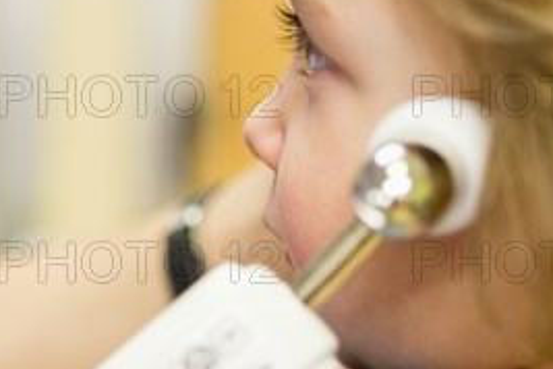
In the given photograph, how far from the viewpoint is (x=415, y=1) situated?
0.47 m

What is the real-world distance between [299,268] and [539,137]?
3.8 inches

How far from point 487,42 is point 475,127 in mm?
34

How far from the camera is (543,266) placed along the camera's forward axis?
18.4 inches

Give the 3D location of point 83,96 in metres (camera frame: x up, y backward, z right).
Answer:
(0.15, -2.48, -0.32)

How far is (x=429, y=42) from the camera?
0.47m

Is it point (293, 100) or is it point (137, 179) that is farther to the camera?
point (137, 179)

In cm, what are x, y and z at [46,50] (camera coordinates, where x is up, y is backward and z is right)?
(20, -220, -34)

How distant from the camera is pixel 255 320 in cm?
41

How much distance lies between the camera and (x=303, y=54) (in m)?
0.51

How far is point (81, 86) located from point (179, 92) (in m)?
0.31

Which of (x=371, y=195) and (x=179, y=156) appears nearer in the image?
(x=371, y=195)

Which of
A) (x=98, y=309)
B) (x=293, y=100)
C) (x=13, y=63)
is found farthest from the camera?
(x=13, y=63)

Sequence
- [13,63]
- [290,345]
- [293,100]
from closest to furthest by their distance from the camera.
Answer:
[290,345] < [293,100] < [13,63]

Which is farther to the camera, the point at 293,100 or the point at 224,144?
the point at 224,144

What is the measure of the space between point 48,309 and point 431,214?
0.43m

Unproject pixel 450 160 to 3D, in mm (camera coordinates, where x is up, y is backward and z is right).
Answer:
(7, -423, 49)

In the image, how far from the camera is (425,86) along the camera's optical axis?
0.47 m

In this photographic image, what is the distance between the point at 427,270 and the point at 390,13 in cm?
8

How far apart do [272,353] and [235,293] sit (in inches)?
0.8

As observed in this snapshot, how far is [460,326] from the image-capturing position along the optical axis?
50cm

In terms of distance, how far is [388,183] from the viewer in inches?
16.6

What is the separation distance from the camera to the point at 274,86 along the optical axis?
1.80 feet
